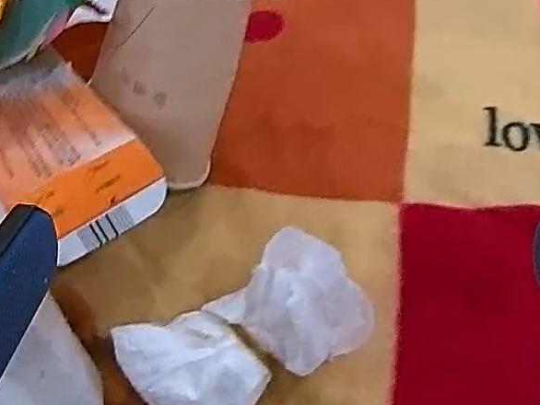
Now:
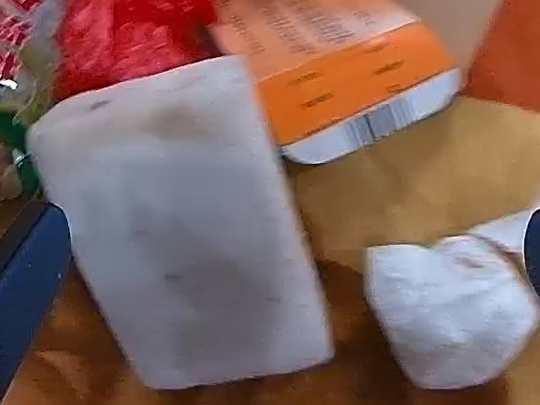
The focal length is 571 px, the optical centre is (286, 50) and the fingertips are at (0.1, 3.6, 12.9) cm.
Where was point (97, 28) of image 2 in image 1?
out of view
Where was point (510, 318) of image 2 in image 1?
[239, 376]
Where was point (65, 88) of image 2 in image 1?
out of view
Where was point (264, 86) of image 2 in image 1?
[12, 205]
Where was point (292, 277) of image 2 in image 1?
[52, 355]
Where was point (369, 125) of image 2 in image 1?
[97, 231]
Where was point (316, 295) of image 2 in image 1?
[82, 367]
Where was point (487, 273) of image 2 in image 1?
[213, 342]
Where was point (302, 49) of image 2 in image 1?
[43, 171]
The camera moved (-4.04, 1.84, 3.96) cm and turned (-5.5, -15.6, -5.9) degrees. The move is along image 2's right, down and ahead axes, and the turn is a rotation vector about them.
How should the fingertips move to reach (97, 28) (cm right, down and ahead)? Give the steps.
Same point in image 1: out of view, so can't triangulate
Estimated depth ~ 15.9 cm
Right of the camera ~ -5.5 cm
Down from the camera ~ -0.6 cm
Offset = (right, down, depth) - fingertips = (-5.5, -0.6, 15.9) - (0.1, 3.6, 12.9) = (-5.6, -4.2, 3.0) cm
Between the fingers? no
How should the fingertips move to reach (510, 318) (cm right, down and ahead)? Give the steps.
Same point in image 1: (239, 376)
Lens distortion: too large to triangulate
Estimated depth ~ 13.2 cm
Right of the camera ~ 6.0 cm
Down from the camera ~ 7.2 cm
Offset = (right, down, depth) - fingertips = (6.0, 7.2, 13.2) - (0.1, 3.6, 12.9) = (5.9, 3.6, 0.3) cm
Between the fingers? no
